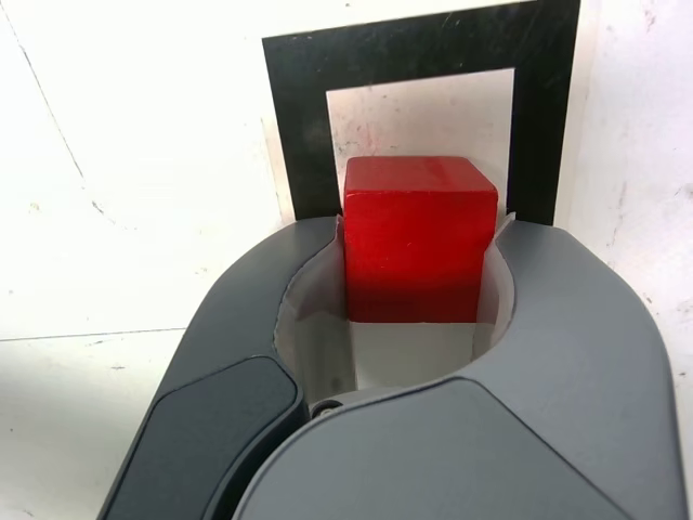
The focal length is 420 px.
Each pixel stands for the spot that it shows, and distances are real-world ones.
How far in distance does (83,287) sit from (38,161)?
0.182ft

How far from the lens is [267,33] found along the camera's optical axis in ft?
0.436

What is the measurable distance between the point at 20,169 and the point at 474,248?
6.56 inches

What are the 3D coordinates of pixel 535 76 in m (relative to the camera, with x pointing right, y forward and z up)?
(0.062, 0.136, 0.060)

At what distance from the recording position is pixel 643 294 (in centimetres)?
17.3

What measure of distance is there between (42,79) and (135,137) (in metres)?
0.034

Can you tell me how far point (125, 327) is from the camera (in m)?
0.193

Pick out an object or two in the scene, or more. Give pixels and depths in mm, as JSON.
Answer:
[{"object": "red cube", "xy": [417, 232], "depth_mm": 113}]

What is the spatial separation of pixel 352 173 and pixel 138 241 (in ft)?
0.322

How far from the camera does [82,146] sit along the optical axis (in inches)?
6.01

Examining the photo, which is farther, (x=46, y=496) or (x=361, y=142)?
(x=46, y=496)

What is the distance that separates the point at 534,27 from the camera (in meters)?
0.129

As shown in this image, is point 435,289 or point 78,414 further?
point 78,414

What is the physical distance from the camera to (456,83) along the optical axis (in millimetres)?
138

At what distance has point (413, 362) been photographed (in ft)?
0.621

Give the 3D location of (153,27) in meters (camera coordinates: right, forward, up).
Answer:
(-0.060, 0.133, 0.074)

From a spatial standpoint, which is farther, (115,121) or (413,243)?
(115,121)

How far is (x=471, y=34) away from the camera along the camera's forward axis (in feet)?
0.428
